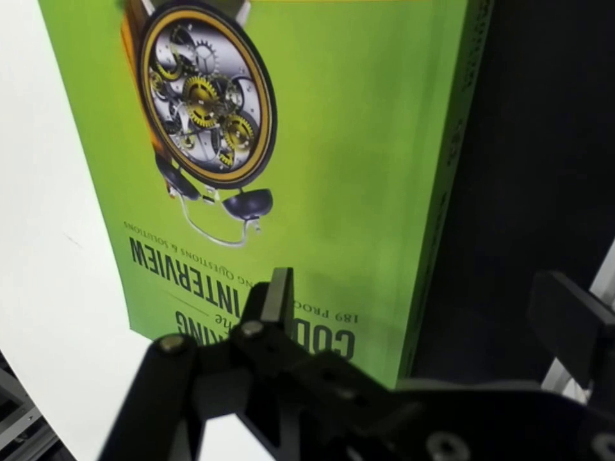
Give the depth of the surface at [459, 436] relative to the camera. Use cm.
Approximately 7.0 cm
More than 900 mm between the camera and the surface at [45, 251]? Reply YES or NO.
NO
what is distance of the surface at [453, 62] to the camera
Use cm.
Approximately 11.6 cm
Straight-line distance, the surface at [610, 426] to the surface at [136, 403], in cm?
Approximately 8.6 cm
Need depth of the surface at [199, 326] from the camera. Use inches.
Approximately 9.3 in
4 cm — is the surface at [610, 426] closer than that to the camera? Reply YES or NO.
NO
